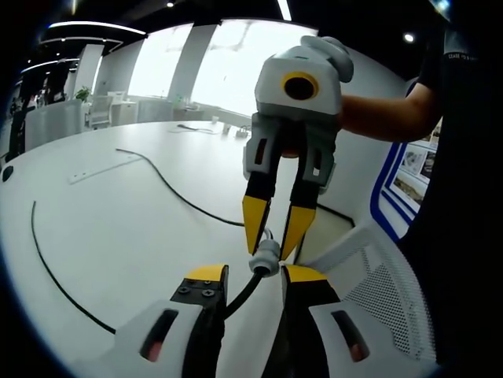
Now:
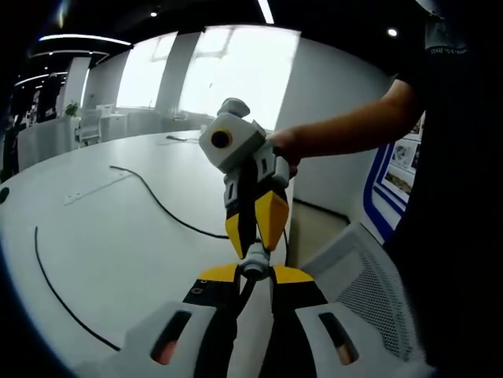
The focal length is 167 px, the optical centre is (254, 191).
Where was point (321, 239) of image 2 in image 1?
[326, 240]
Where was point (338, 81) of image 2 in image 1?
[352, 82]
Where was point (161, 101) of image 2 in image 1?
[174, 92]
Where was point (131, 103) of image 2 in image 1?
[143, 92]
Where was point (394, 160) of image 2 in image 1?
[404, 165]
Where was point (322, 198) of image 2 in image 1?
[329, 199]
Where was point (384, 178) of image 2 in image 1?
[393, 183]
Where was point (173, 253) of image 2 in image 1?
[179, 239]
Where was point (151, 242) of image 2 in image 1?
[156, 226]
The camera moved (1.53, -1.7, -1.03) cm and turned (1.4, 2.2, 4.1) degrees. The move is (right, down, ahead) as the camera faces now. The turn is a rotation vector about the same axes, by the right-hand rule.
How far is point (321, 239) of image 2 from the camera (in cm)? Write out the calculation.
In image 1: (326, 240)
Lens distortion: too large to triangulate
Depth ≈ 187.5 cm
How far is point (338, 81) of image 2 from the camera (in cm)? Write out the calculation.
In image 1: (352, 82)
Lens distortion: too large to triangulate
Depth ≈ 183.2 cm
